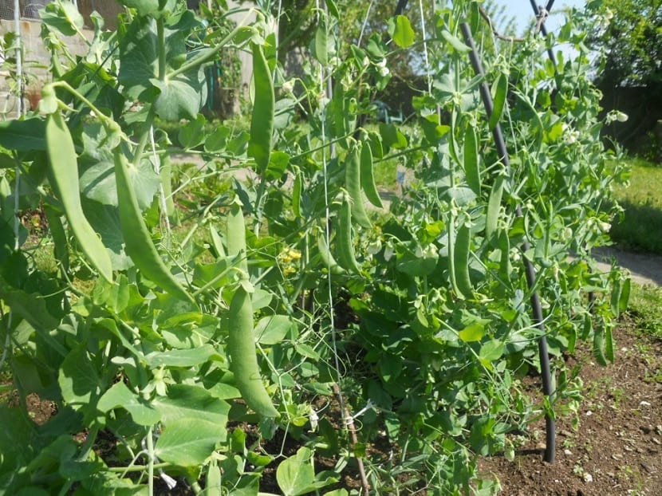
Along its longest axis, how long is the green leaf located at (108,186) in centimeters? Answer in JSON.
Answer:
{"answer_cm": 5}
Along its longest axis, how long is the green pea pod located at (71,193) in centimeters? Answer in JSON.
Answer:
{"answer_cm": 9}
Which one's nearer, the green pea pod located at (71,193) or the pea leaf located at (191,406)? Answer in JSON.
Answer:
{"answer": "green pea pod"}
